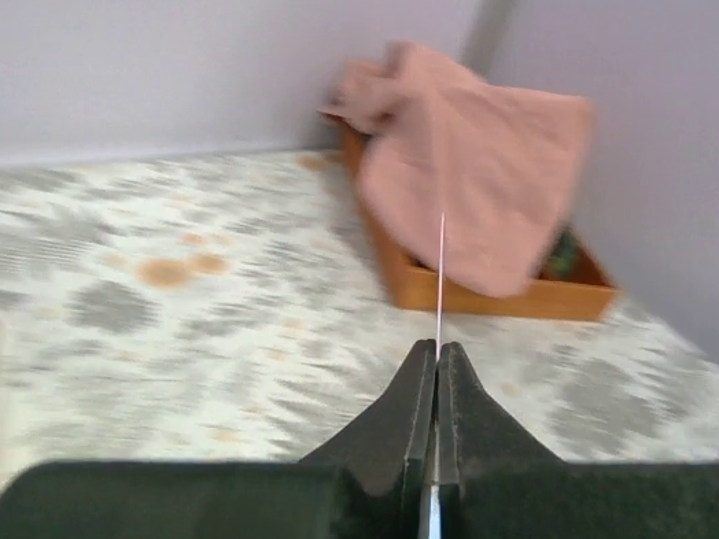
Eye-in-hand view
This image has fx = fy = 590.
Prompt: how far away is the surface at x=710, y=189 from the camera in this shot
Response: 65.9 centimeters

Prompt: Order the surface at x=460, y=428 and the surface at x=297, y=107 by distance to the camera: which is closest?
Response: the surface at x=460, y=428

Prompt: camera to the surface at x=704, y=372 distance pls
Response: 62.8 centimeters

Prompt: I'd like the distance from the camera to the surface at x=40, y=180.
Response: 59.8 centimeters

